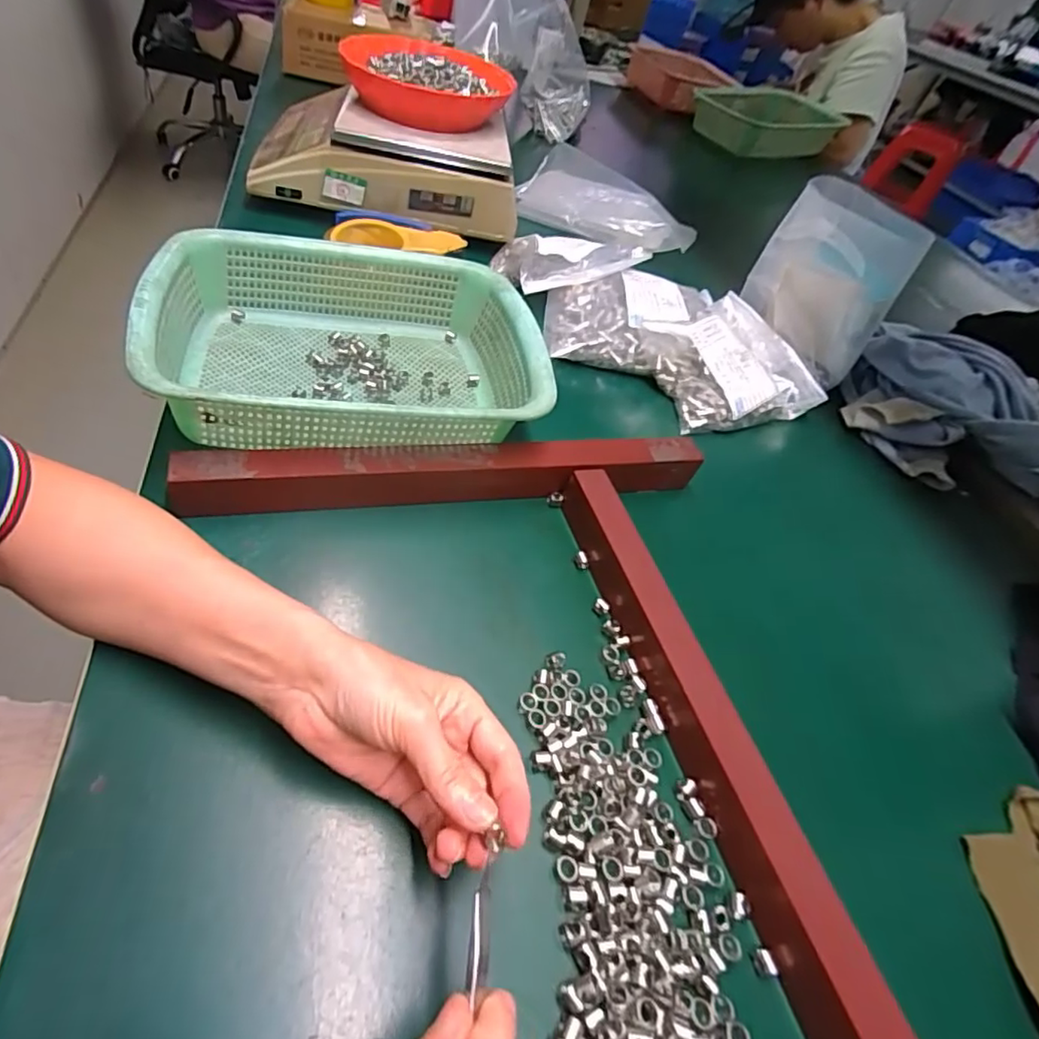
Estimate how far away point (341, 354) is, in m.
0.425
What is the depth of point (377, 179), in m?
0.737
